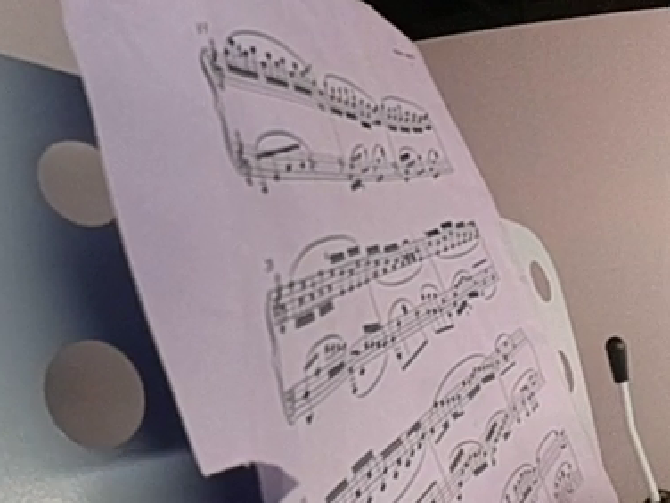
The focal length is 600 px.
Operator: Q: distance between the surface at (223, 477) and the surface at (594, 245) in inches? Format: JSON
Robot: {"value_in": 22.4}
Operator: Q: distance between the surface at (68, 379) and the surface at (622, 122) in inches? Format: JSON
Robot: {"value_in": 24.2}
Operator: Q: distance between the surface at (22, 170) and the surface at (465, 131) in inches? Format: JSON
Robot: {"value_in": 25.1}
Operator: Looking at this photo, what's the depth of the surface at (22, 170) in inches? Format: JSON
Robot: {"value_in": 4.2}
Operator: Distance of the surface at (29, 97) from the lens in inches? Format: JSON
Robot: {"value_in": 4.5}
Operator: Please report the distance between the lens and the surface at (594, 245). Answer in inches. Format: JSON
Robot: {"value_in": 23.4}
